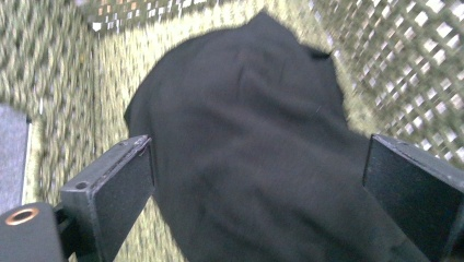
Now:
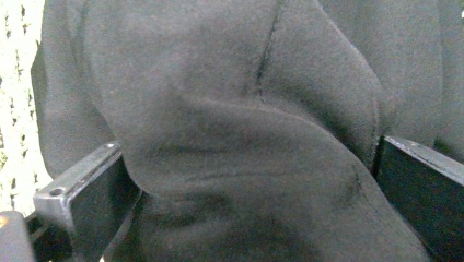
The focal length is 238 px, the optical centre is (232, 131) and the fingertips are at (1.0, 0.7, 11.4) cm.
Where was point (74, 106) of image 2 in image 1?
[147, 141]
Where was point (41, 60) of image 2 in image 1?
[130, 108]
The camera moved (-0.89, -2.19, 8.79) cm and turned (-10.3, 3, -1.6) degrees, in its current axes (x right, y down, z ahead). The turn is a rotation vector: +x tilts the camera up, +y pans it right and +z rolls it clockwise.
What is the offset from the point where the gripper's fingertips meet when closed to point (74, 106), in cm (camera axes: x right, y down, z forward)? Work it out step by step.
Match in image 1: (147, 141)
Lens distortion: small
Without the rotation = (147, 141) rotated by (10.3, -3, 1.6) degrees = (132, 95)
Parallax in x = 132 - 74 = 58 px
Pixels from centre = 132 - 232 = -100 px
Depth = (focal length * move right - pixels from centre * move ahead) / parallax = (238 * (-0.89) - (-100) * 8.79) / 58 = (-211.82 - (-879)) / 58 = 667.18 / 58 = 11.5 cm
Right of the camera = (x - centre x) * depth / focal length = (74 - 232) * 11.5 / 238 = -7.6 cm
Down from the camera = (y - centre y) * depth / focal length = (106 - 131) * 11.5 / 238 = -1.2 cm
Offset = (right, down, depth) - fingertips = (-7.6, -1.2, 11.5) - (1.0, 0.7, 11.4) = (-8.6, -1.9, 0.1) cm
Between the fingers? no
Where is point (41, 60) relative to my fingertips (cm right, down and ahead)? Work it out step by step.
Match in image 1: (130, 108)
Lens distortion: small
Without the rotation = (130, 108) rotated by (10.3, -3, 1.6) degrees = (112, 59)
Parallax in x = 112 - 41 = 71 px
Pixels from centre = 112 - 232 = -120 px
Depth = (focal length * move right - pixels from centre * move ahead) / parallax = (238 * (-0.89) - (-120) * 8.79) / 71 = (-211.82 - (-1054.8)) / 71 = 842.98 / 71 = 11.9 cm
Right of the camera = (x - centre x) * depth / focal length = (41 - 232) * 11.9 / 238 = -9.6 cm
Down from the camera = (y - centre y) * depth / focal length = (60 - 131) * 11.9 / 238 = -3.5 cm
Offset = (right, down, depth) - fingertips = (-9.6, -3.5, 11.9) - (1.0, 0.7, 11.4) = (-10.6, -4.2, 0.5) cm
Between the fingers? no
